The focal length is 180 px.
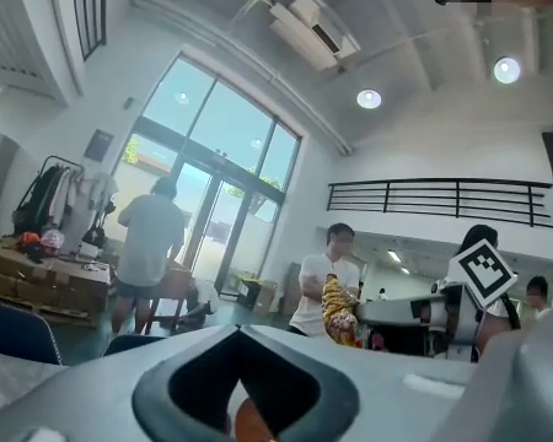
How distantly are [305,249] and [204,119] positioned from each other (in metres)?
3.75

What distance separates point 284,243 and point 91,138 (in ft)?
13.44

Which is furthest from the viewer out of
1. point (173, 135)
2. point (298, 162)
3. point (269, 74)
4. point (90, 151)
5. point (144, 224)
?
point (298, 162)

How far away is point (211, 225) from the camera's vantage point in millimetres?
3423

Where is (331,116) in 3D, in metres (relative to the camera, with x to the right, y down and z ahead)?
(1.597, -2.910, 4.927)

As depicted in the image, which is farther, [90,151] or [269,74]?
[269,74]

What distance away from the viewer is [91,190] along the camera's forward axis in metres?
1.61

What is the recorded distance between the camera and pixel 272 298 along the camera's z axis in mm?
3575

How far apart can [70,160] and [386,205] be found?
18.941 feet

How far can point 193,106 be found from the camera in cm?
302.2

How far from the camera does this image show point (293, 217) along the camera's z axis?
4.39 m

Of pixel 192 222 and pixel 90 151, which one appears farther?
pixel 192 222

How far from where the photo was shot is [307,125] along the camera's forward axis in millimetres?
4646

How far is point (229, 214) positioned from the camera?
367.3cm

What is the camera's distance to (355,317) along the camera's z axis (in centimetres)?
20.3

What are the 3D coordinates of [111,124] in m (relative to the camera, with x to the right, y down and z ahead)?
(-2.318, -1.506, 1.901)

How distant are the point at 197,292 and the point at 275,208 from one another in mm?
2823

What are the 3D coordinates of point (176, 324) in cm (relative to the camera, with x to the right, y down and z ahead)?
(-111.7, 121.1, 174.1)

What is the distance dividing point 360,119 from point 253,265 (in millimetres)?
5080

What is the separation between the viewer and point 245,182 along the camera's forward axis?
3.84 meters

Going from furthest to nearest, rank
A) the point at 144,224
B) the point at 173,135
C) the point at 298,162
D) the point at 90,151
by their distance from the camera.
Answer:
1. the point at 298,162
2. the point at 173,135
3. the point at 90,151
4. the point at 144,224

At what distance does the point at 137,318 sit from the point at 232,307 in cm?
227.5

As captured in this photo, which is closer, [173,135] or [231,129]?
[173,135]
